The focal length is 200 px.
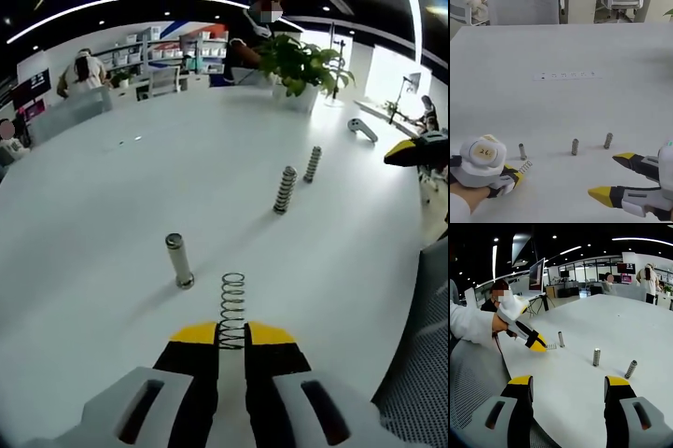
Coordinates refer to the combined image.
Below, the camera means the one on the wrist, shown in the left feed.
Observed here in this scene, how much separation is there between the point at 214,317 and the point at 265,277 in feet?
0.194

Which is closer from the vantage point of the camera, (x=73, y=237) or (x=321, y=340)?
(x=321, y=340)

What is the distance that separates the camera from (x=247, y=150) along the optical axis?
0.354m

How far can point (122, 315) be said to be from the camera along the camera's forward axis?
0.142m

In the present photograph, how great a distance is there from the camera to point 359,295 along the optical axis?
153mm

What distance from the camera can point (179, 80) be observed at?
235.2 centimetres

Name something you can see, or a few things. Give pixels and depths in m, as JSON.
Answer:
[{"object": "loose spring", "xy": [232, 308], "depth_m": 0.151}]

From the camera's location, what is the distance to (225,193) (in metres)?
0.256

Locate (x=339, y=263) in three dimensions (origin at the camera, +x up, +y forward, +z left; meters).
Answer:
(-0.040, 0.181, -0.122)

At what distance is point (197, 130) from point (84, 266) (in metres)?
0.382

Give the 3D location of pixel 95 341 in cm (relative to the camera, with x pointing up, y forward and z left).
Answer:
(-9.8, 12.1, 11.3)

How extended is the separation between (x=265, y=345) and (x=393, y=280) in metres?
0.198

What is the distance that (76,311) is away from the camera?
137 millimetres

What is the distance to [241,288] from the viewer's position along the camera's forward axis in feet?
0.540

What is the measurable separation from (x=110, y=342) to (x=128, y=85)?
11.838ft

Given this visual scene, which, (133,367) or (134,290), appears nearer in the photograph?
(133,367)

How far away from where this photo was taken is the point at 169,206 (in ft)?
0.782
